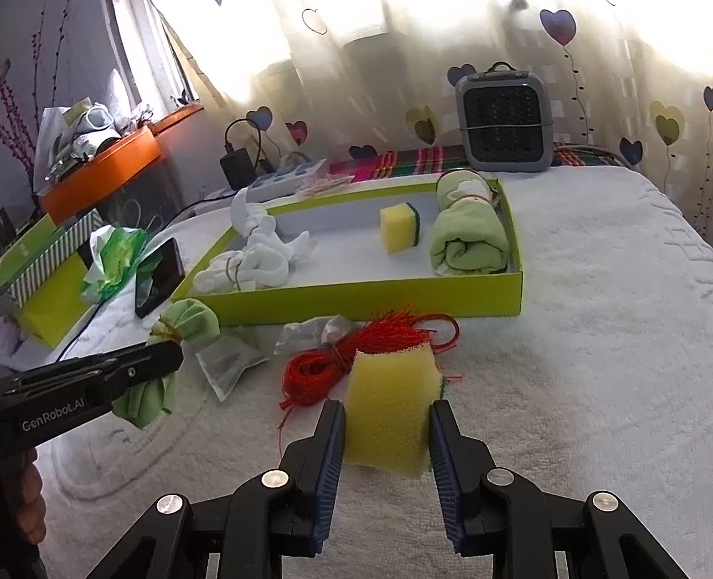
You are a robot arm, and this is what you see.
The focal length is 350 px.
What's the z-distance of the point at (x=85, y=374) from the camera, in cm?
11.9
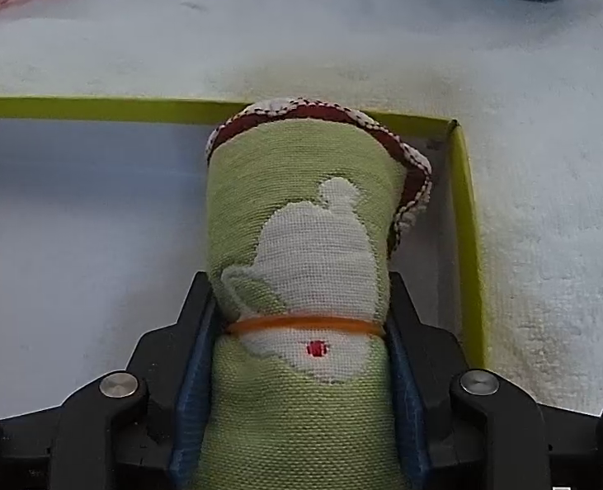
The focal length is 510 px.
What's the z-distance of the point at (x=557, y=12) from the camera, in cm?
20.5
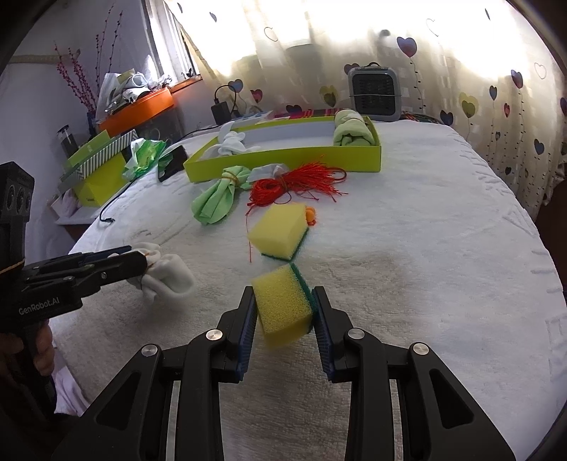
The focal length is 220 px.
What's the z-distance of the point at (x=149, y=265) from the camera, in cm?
14.5
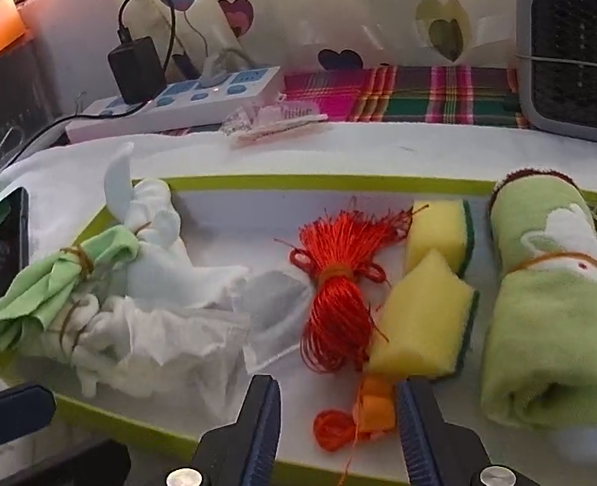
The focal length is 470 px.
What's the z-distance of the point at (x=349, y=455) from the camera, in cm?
15.9
